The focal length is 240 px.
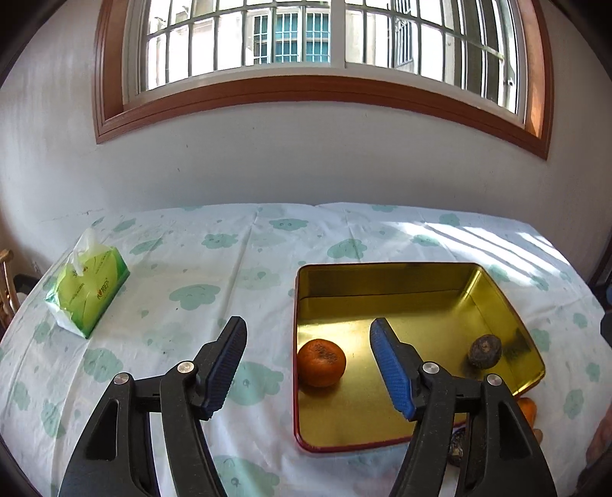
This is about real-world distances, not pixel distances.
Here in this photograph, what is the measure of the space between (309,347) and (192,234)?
12.39 inches

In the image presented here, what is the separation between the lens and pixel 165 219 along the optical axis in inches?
17.08

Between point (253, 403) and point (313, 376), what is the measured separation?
58 millimetres

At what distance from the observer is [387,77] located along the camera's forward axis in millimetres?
475

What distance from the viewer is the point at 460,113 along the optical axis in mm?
429

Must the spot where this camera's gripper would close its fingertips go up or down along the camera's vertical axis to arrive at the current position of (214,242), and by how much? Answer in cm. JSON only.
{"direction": "up", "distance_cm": 6.1}

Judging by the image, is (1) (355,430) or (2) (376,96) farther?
(2) (376,96)

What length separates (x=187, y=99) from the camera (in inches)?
17.02

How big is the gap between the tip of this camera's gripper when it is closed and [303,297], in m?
0.136

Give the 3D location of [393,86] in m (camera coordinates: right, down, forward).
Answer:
(0.200, -0.404, 0.416)

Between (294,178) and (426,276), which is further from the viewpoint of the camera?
(294,178)

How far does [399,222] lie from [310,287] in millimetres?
259

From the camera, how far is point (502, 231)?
42.6 centimetres

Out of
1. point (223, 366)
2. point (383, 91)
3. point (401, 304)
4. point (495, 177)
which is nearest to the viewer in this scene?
point (223, 366)

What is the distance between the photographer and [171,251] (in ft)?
1.126

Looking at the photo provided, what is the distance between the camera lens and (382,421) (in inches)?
6.05

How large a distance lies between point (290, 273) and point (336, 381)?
6.35 inches

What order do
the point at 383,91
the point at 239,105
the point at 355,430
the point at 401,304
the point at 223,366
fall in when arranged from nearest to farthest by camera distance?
the point at 223,366 < the point at 355,430 < the point at 401,304 < the point at 383,91 < the point at 239,105

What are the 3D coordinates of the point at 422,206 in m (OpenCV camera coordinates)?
(0.328, -0.151, 0.603)

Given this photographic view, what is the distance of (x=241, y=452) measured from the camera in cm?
13.0

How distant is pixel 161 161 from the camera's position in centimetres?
53.3

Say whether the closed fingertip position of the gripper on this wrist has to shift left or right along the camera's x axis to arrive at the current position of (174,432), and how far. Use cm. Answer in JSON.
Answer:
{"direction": "left", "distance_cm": 3.1}

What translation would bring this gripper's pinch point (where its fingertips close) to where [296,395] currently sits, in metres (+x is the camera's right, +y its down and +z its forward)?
(-0.007, 0.054, 0.003)

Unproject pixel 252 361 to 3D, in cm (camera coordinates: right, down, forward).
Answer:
(-5.2, 9.5, 20.2)

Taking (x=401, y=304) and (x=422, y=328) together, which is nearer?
(x=422, y=328)

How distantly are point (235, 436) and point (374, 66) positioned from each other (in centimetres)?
78.4

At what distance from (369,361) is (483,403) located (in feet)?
0.525
